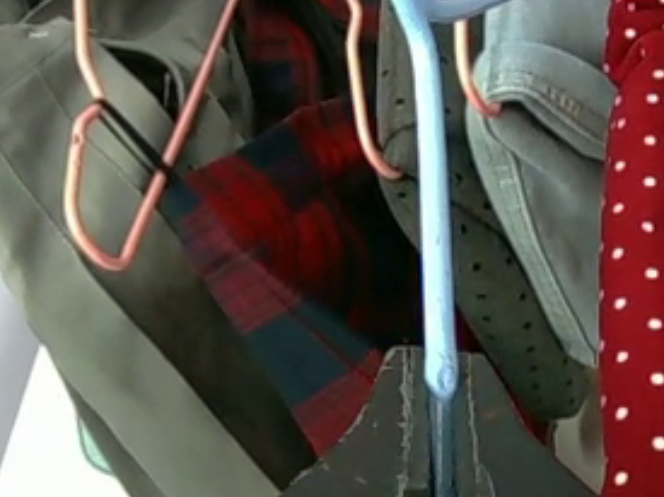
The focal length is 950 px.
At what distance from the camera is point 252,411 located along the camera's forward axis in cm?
49.7

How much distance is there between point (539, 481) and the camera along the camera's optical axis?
89 millimetres

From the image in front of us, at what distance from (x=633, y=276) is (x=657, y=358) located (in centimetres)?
2.6

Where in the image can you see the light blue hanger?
(438,211)

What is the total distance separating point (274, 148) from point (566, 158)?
0.494 feet

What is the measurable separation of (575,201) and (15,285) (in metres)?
0.25

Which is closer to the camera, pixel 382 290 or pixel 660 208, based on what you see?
pixel 660 208

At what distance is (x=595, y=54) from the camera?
39.2cm

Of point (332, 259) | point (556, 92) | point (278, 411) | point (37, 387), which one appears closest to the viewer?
point (556, 92)

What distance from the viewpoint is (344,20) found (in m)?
0.58

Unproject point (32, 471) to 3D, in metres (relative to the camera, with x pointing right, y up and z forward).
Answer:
(-0.306, -0.231, 1.021)

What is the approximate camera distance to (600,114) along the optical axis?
0.39 metres

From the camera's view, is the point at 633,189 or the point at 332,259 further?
the point at 332,259

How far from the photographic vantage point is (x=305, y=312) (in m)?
0.43

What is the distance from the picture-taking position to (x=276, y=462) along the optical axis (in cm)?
50.6

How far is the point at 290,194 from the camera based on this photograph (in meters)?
0.45

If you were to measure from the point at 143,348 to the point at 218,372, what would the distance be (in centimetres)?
4.3

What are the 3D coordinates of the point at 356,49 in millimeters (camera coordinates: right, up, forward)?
(14, 111, 529)
